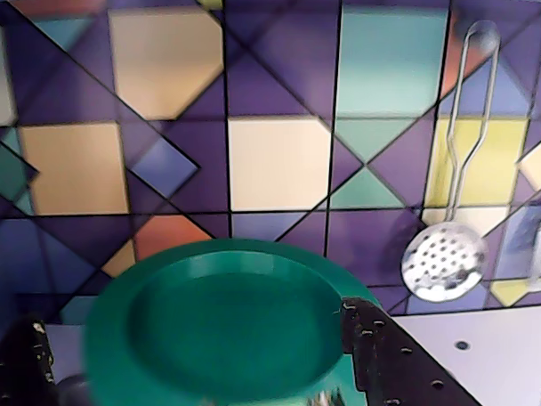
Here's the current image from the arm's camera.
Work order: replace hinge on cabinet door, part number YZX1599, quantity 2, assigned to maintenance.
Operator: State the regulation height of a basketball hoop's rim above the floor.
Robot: 10 feet (about 3.05 m)
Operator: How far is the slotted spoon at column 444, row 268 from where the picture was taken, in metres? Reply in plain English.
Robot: The slotted spoon at column 444, row 268 is at a depth of 0.388 meters.
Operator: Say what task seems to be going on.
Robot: The gripper seems to be handling a round green dish in a kitchen-like setting.
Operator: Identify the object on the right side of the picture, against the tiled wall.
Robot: It is a metal skimmer with a long looped handle and a round head full of holes.
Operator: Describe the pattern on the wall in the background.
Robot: The wall has a geometric pattern of multicolored squares, triangles and diamonds separated by dark lines.
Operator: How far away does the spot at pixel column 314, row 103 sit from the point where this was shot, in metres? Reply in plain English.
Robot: In this image, the depth of the spot at pixel column 314, row 103 is roughly 0.346 meters.
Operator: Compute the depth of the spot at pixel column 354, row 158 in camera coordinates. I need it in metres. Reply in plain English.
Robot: From the viewpoint of this photo, the spot at pixel column 354, row 158 is 0.365 meters away.
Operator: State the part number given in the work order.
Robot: YZX1599
